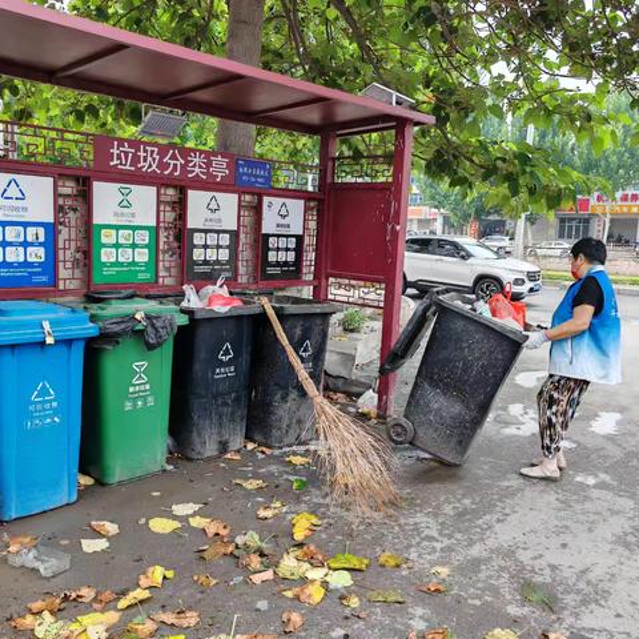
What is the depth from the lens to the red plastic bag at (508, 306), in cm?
436.3
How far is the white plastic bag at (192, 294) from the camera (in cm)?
430.9
